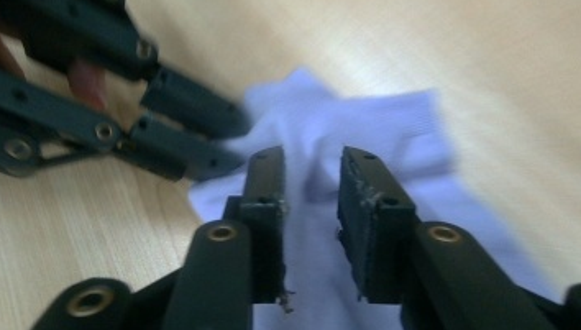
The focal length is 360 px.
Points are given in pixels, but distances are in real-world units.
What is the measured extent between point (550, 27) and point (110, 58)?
0.578ft

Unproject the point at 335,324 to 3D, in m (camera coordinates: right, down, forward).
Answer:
(0.013, 0.046, 0.104)

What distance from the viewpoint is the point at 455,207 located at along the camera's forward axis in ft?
0.43

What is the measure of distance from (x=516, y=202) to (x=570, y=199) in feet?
0.06

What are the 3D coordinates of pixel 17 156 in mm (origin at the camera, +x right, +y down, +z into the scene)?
(-78, -2, 97)

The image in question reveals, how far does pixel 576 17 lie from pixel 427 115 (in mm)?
79

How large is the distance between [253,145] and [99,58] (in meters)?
0.06

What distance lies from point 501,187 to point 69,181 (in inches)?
7.16

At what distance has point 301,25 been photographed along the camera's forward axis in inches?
6.84

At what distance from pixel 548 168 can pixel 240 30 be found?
146 millimetres

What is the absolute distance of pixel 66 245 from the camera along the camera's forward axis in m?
0.15

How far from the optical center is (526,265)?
122 millimetres

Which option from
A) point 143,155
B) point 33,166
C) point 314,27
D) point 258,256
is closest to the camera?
point 258,256

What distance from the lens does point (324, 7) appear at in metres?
0.18

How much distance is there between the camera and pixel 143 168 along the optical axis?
4.91 inches

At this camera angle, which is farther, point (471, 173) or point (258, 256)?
point (471, 173)

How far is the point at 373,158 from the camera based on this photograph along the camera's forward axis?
0.10 meters

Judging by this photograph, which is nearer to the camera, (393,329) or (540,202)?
(393,329)

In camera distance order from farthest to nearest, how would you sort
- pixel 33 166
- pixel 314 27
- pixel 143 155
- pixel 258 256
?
pixel 314 27, pixel 143 155, pixel 33 166, pixel 258 256

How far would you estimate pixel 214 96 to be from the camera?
13.7cm

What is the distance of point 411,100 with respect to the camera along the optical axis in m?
0.14

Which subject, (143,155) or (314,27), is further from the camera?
(314,27)

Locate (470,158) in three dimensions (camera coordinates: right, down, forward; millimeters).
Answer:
(68, -3, 138)
